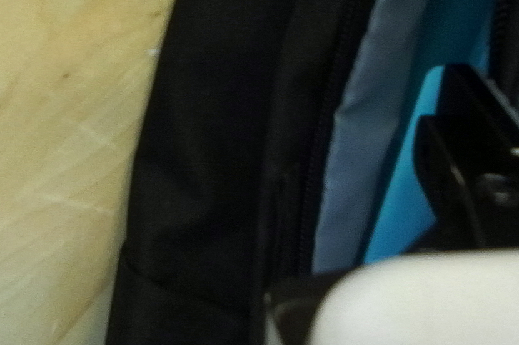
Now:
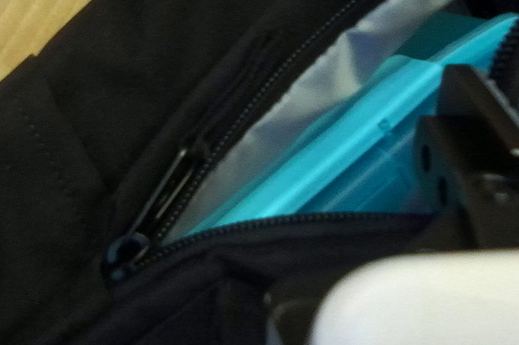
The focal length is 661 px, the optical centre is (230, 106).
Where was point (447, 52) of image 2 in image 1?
moved
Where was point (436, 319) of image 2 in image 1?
on the gripper
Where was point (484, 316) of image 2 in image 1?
on the gripper
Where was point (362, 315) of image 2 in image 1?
on the gripper
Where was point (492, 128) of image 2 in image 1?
on the gripper
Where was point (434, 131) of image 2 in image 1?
on the gripper
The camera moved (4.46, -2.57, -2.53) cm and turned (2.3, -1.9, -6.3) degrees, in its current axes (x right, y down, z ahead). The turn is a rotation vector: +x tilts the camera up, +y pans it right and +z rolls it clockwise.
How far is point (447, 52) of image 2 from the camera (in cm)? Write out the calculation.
In image 1: it moved, so can't triangulate
Depth by eye ≈ 17.9 cm
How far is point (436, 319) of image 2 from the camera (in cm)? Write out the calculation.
In image 1: it moves with the camera, so can't triangulate
Depth by eye ≈ 7.3 cm
